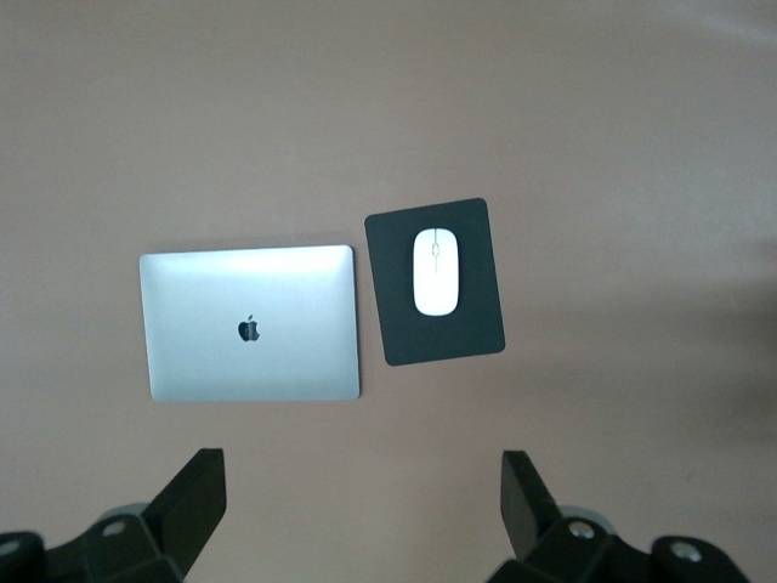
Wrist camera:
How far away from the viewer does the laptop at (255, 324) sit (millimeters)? Somewhere near 651 mm.
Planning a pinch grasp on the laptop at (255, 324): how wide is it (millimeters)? About 210 mm.
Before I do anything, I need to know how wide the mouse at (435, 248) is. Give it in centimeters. It measures about 5.9 cm.
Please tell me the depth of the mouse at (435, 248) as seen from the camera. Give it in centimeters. Its depth is about 61.2 cm.
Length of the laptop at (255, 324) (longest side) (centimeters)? 30.5 cm end to end.
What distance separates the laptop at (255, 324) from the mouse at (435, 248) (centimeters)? It comes to 26.8 cm.
